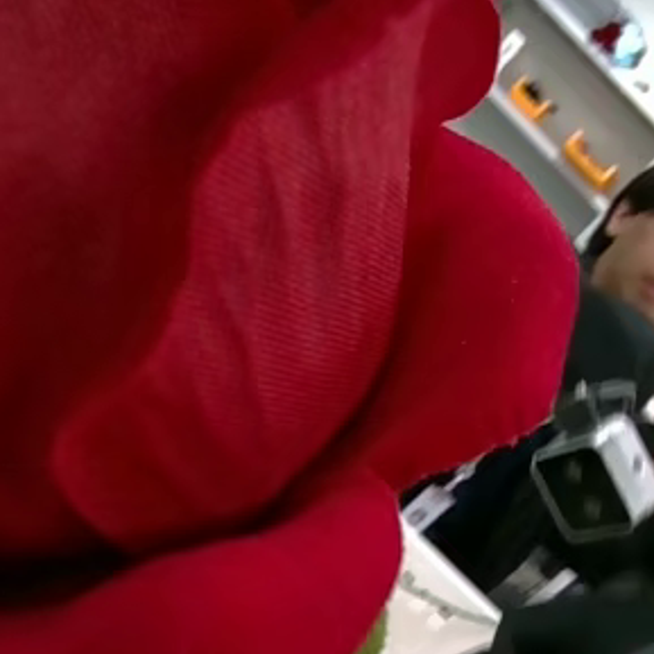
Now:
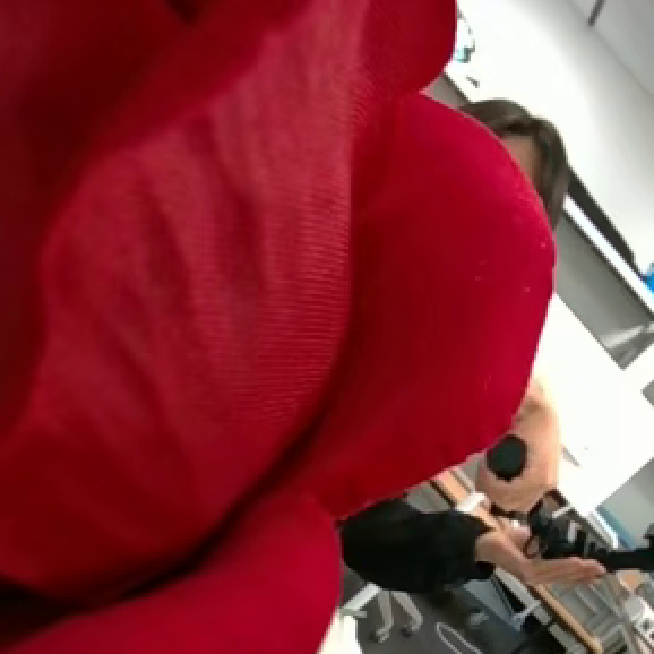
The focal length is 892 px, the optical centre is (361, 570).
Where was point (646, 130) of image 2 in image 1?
out of view
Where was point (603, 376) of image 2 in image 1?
out of view
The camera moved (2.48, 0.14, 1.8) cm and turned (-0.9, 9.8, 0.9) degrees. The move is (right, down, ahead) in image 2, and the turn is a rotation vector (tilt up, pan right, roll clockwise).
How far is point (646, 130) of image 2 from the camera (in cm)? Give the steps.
Same point in image 1: out of view, so can't triangulate
Depth by eye ≈ 461.9 cm
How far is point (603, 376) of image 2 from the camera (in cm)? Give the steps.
Same point in image 1: out of view, so can't triangulate
Depth by eye ≈ 282.0 cm
